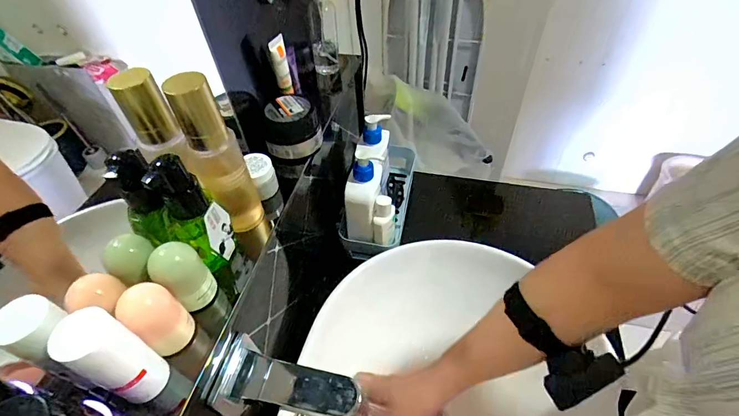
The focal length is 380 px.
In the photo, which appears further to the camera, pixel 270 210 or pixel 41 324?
pixel 270 210

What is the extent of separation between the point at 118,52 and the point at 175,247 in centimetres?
235.3

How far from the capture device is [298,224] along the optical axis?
0.64 m

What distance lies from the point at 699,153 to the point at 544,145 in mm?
745

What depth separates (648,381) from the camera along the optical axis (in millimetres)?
385

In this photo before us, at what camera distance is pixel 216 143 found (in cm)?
31.9

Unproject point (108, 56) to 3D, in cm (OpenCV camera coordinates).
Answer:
(-147.2, -85.1, 214.2)

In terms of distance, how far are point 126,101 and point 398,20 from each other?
3.715 feet

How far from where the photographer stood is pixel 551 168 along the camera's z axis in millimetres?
2031

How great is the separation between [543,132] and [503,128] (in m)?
0.25

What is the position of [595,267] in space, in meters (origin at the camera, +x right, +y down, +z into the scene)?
(0.195, 0.051, 0.327)

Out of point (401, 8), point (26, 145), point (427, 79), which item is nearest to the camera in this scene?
point (401, 8)

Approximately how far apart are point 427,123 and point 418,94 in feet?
0.29

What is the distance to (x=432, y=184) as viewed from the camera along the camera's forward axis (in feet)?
2.63

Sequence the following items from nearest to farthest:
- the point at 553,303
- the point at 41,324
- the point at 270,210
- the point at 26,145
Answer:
the point at 41,324 < the point at 553,303 < the point at 270,210 < the point at 26,145

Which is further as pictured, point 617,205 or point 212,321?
point 617,205

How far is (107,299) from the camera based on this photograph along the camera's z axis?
0.28m

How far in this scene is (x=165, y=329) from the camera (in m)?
0.29

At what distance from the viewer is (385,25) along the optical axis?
126.9 cm

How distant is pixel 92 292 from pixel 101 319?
0.183ft

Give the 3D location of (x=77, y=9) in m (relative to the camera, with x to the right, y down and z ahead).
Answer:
(-1.474, -0.999, 1.917)

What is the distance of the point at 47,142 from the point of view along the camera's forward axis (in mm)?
1887

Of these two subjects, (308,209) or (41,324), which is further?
(308,209)
